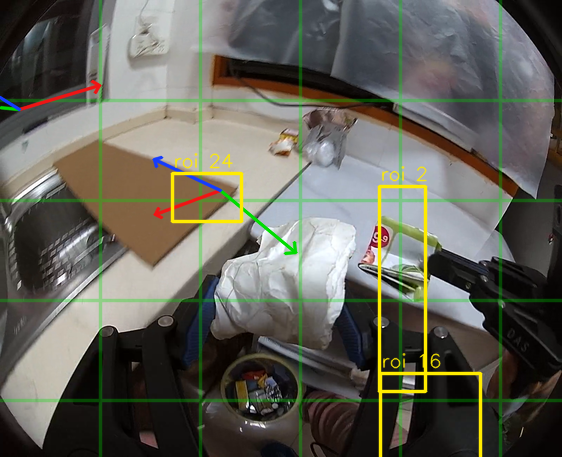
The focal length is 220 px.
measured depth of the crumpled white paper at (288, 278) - 9.1 cm
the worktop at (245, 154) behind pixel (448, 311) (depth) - 25.3 cm
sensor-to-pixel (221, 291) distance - 10.0 cm
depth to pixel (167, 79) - 57.8 cm
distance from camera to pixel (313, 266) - 9.1 cm
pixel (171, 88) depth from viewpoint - 59.5 cm
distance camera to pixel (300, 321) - 8.9 cm
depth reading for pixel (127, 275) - 19.1 cm
